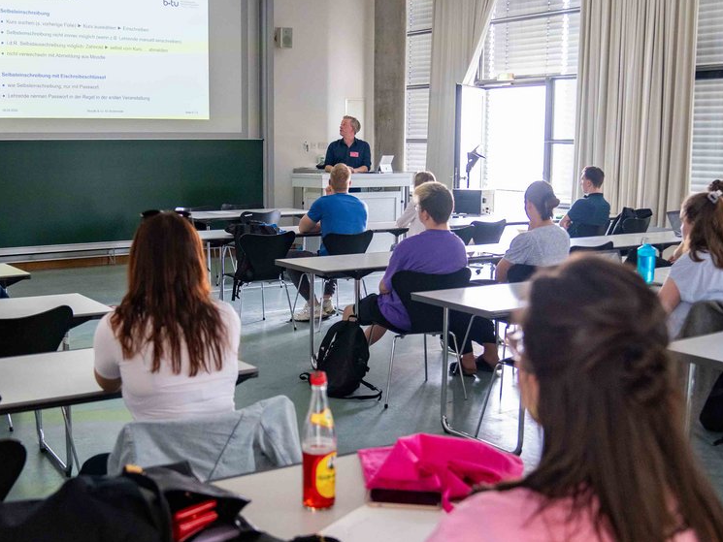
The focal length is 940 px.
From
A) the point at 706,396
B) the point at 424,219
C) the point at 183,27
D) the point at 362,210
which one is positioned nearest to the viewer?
the point at 706,396

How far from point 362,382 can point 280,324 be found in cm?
184

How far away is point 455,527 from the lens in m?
1.10

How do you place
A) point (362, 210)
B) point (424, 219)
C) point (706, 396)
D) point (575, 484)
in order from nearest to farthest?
point (575, 484) < point (706, 396) < point (424, 219) < point (362, 210)

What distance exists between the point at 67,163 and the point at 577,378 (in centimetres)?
986

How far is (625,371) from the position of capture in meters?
1.08

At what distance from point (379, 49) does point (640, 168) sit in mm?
3823

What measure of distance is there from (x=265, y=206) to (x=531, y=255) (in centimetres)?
684

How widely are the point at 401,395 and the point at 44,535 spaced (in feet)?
13.2

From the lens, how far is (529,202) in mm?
5237

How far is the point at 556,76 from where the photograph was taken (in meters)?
10.2

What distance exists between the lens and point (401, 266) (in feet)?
16.6

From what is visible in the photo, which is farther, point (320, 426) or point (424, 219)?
point (424, 219)

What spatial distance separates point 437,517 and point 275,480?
41cm

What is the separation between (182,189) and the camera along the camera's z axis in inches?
434

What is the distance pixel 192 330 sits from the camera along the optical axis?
2.52 m

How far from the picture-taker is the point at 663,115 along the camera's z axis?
28.8ft

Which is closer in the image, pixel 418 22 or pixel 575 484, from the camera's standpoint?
pixel 575 484

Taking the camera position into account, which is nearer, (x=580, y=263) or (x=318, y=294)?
(x=580, y=263)

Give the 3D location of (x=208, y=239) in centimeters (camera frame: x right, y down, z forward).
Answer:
(-121, -24, 741)

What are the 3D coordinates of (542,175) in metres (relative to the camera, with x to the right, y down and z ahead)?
(2.04, -1.08, 10.53)

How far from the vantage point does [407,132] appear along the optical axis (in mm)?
12474

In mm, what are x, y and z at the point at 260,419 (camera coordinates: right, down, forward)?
(-247, 363, 2286)
